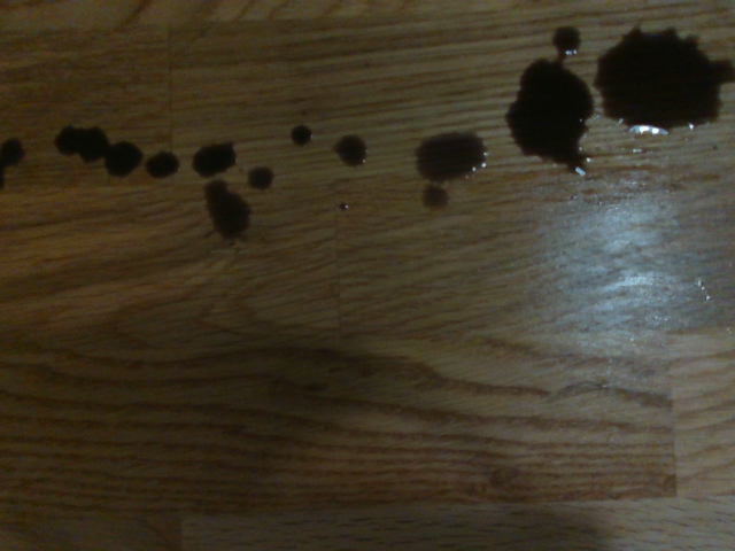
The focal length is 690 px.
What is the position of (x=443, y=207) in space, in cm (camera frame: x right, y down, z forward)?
(2.4, -2.0, 22.3)

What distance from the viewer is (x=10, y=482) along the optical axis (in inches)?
8.65

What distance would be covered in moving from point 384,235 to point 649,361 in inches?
3.63

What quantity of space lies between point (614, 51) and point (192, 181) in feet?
0.47

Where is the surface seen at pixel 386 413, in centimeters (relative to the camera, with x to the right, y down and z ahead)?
(0.5, 4.6, 22.0)

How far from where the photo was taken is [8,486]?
22.0cm

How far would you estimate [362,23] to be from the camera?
226mm

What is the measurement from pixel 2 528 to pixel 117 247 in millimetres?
95

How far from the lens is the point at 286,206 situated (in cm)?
22.4

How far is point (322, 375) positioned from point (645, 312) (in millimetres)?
104

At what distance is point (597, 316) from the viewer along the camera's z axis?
22.1 cm

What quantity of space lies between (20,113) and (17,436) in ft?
0.34

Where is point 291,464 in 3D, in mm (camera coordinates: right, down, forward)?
(-25, 61, 220)

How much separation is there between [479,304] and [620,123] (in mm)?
74

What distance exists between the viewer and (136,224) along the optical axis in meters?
0.22

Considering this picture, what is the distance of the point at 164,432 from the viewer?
220 mm

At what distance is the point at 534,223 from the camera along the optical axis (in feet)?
0.73

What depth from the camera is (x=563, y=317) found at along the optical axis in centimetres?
22.1
